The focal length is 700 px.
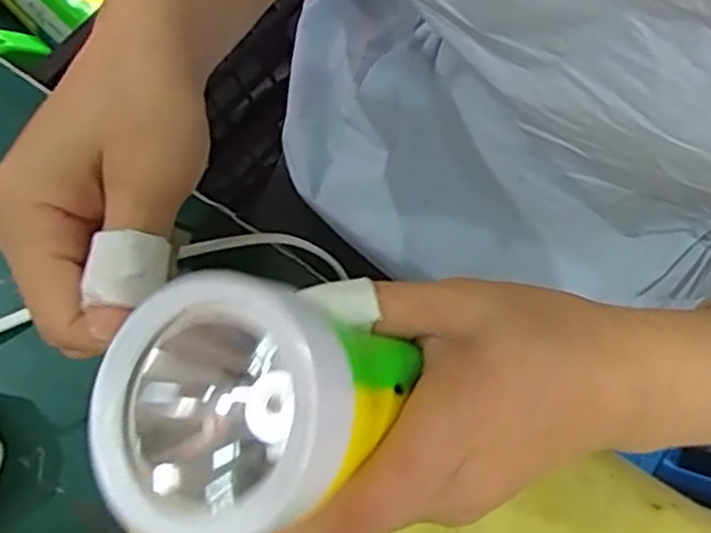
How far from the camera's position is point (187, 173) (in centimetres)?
24.0

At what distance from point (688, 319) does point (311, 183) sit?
261 mm

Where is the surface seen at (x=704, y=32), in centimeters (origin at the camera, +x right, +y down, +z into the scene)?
(10.8, -7.2, 20.2)

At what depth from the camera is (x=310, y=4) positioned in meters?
0.436

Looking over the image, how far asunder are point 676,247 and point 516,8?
167 millimetres

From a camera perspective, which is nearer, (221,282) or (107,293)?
(221,282)

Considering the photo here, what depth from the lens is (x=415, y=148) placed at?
1.352 feet

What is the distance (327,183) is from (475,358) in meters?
0.267

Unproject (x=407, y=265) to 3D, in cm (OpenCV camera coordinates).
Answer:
(3.2, -0.1, 41.0)

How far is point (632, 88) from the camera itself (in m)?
0.235

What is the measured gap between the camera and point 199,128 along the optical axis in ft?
0.808

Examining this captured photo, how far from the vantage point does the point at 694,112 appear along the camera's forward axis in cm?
22.4

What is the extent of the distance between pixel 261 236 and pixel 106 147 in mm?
103

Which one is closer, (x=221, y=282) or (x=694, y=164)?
(x=221, y=282)

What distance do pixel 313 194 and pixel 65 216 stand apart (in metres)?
0.216

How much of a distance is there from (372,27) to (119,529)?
307mm

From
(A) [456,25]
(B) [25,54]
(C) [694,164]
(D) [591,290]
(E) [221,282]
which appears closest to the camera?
(E) [221,282]

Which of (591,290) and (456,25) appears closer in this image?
(456,25)

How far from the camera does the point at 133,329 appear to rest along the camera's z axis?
0.157m

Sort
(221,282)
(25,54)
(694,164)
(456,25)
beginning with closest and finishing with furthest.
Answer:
(221,282) < (694,164) < (456,25) < (25,54)

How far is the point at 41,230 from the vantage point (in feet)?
0.733

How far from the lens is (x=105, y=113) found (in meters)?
0.230

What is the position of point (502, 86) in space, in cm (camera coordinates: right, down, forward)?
(6.2, -7.5, 28.6)
